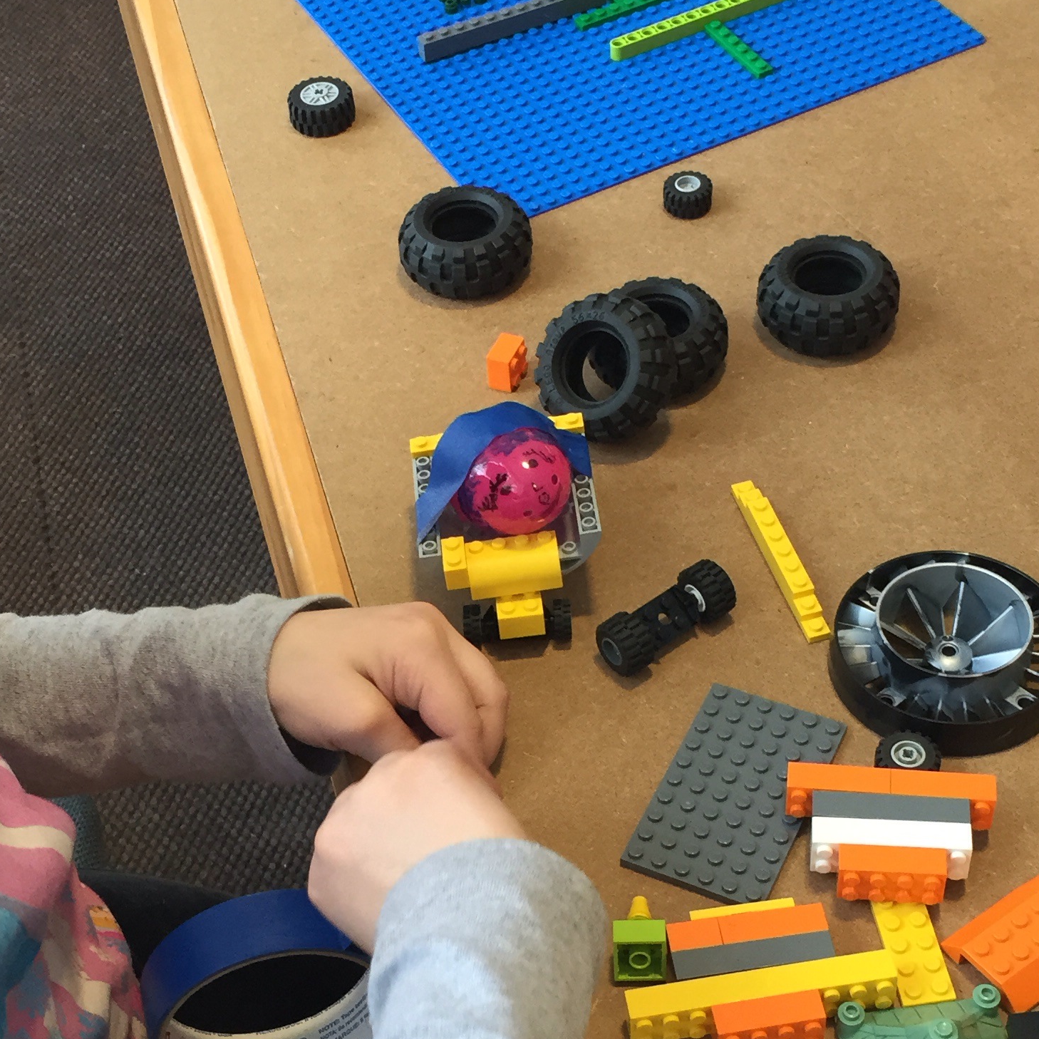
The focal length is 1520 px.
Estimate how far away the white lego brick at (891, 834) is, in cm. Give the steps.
Endpoints: (810, 844), (971, 851)
Real span ≈ 6.6 cm
Span in the image = √((971 − 810)² + (851 − 844)²) = 161 px
Depth = focal length × real span ÷ span in the image = 1520 × 6.6 ÷ 161 = 62.3 cm
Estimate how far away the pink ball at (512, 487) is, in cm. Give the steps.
Endpoints: (452, 498), (569, 498)
Real span ≈ 5.6 cm
Span in the image = 569 − 452 = 117 px
Depth = focal length × real span ÷ span in the image = 1520 × 5.6 ÷ 117 = 72.8 cm
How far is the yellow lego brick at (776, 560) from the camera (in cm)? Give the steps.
Endpoints: (742, 481), (825, 638)
Real span ≈ 8.6 cm
Span in the image = √((825 − 742)² + (638 − 481)²) = 178 px
Depth = focal length × real span ÷ span in the image = 1520 × 8.6 ÷ 178 = 73.4 cm
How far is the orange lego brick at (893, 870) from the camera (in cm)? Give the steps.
Endpoints: (837, 871), (946, 877)
Real span ≈ 4.4 cm
Span in the image = √((946 − 837)² + (877 − 871)²) = 109 px
Depth = focal length × real span ÷ span in the image = 1520 × 4.4 ÷ 109 = 61.4 cm
